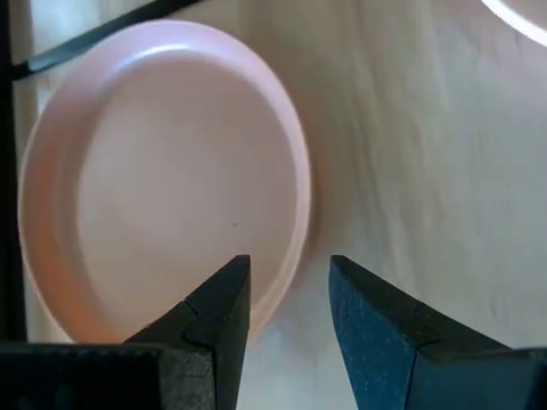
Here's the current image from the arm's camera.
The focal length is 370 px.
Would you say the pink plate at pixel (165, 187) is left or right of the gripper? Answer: Left
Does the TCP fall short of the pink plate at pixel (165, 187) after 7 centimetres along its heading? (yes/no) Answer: Yes
